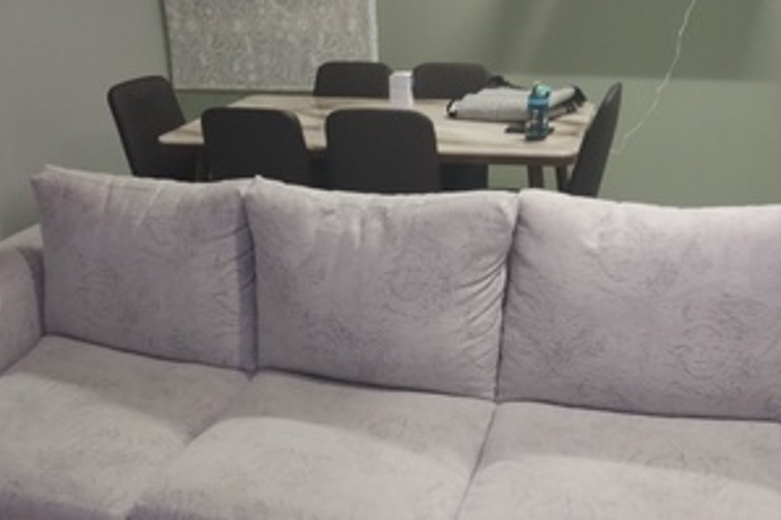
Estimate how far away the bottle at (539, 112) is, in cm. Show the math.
Edges: (538, 84), (538, 141)
Physical size ≈ 24.2 cm
Apparent size = 141 - 84 = 57 px
Focal length ≈ 900 px
Distance from the camera = focal length * physical size / apparent size = 900 * 24.2 / 57 = 382.1 cm
